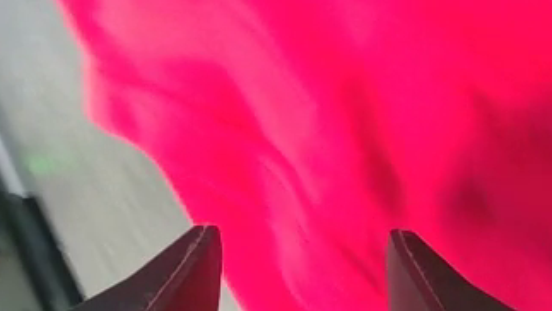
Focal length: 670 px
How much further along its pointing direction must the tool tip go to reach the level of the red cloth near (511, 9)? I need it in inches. 1.5 in
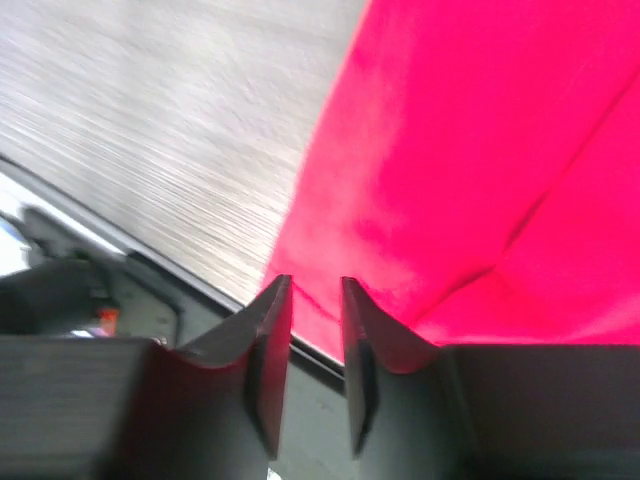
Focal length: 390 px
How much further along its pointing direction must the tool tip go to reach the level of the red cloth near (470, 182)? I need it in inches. 1.5 in
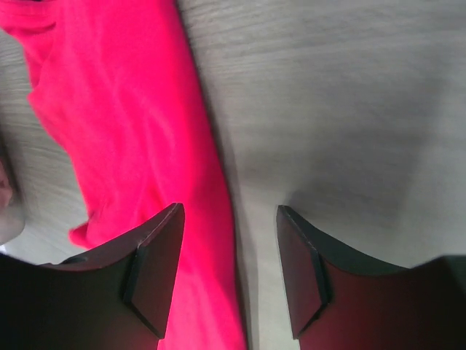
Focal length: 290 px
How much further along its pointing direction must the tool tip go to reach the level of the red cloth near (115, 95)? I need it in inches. 2.9 in
